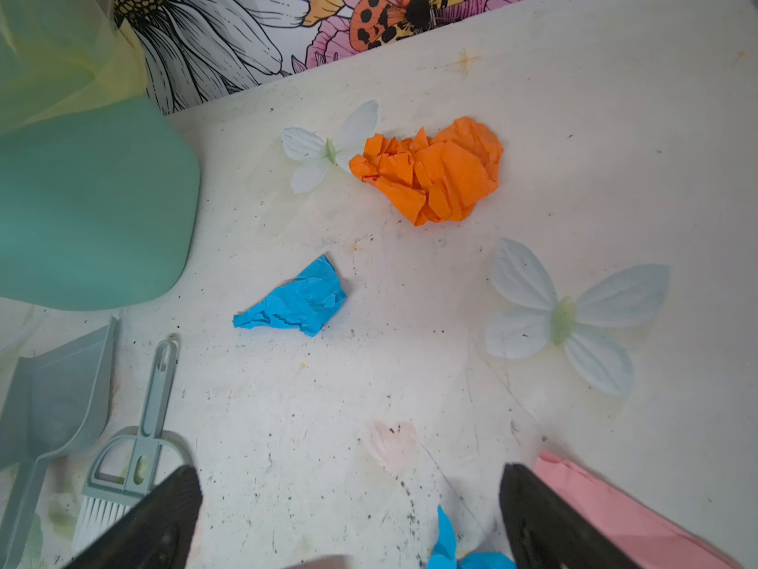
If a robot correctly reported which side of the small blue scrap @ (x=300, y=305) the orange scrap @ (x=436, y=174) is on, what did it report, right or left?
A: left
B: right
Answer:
B
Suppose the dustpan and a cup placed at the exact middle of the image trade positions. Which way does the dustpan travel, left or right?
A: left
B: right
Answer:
B
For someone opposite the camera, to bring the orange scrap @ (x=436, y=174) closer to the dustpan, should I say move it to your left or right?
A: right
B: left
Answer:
A
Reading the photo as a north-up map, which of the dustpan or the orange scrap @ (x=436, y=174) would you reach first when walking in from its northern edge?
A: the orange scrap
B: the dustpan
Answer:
A
